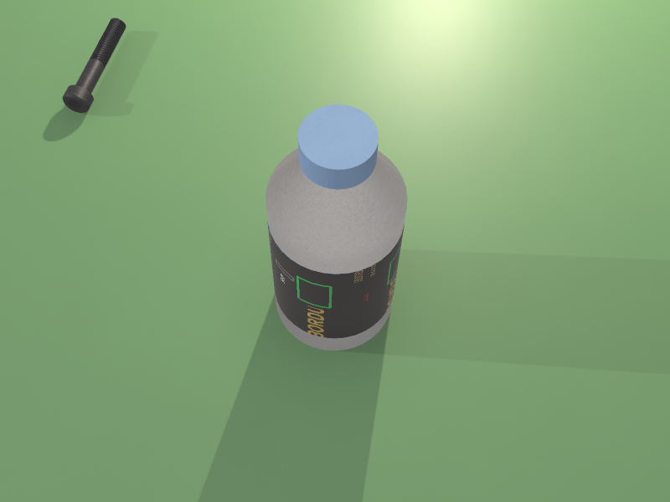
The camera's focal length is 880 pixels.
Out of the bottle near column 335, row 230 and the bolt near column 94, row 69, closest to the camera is the bottle.
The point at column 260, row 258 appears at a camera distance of 17.9 inches.
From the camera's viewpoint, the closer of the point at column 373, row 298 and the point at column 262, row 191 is the point at column 373, row 298.
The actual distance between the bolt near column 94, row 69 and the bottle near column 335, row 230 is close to 9.0 inches.
